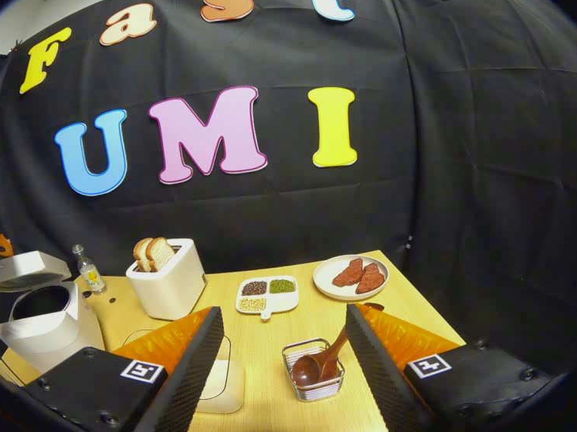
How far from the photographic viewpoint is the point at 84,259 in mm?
570

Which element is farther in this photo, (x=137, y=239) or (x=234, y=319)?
(x=137, y=239)

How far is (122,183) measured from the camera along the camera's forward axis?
67.9 cm

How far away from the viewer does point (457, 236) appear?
76.0 centimetres

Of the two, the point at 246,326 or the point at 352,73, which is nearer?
the point at 246,326

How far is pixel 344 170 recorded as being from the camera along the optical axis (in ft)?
2.694

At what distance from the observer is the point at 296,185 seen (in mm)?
800

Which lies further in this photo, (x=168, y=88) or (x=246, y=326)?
(x=168, y=88)

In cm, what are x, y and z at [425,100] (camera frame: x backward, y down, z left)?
(-74.7, -49.2, -53.8)

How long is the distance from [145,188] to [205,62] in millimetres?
506

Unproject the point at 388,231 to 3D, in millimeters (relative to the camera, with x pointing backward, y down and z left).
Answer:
(-941, 77, -404)

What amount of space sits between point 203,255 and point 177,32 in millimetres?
906

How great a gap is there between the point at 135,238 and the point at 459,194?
1159mm

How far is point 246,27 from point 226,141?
1.593ft

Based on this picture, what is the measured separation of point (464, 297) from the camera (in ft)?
2.395

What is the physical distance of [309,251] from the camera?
0.885 meters

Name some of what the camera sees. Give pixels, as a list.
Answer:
- light wooden table (280, 395)
- small clear glass bottle (89, 271)
- white rice cooker (52, 325)
- small wire chopstick holder (314, 369)
- pale flat tray (225, 379)

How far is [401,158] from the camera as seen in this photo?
856 millimetres
